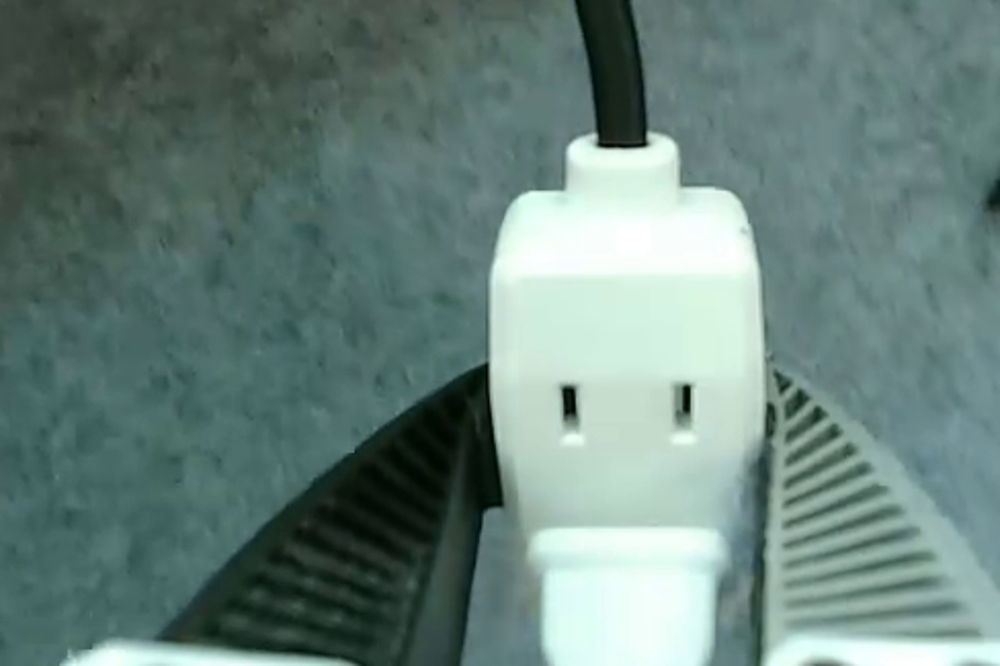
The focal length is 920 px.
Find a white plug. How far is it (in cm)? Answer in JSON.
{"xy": [628, 333], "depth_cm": 11.5}
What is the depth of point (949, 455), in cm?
19.2
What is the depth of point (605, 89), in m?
0.121
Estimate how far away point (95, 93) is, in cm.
22.7
